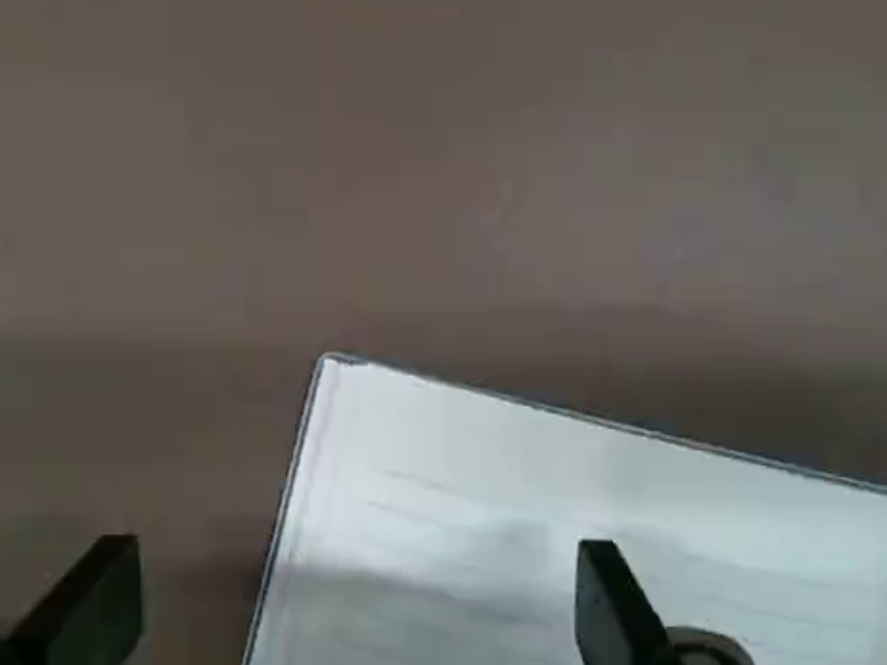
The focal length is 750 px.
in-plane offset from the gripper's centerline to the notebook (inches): right by 0, down by 1
